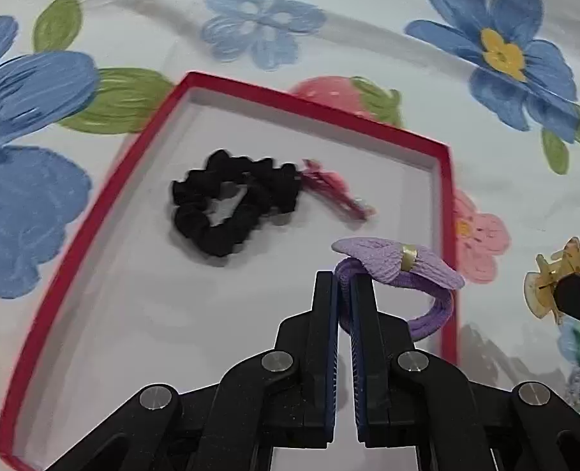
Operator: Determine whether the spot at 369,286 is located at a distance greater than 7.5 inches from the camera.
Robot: No
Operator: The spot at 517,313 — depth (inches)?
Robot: Around 9.7 inches
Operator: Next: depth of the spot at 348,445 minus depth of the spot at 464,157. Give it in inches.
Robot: Around -5.0 inches
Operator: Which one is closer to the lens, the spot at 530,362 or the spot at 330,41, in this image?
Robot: The spot at 530,362
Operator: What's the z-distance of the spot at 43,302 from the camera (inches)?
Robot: Around 6.7 inches
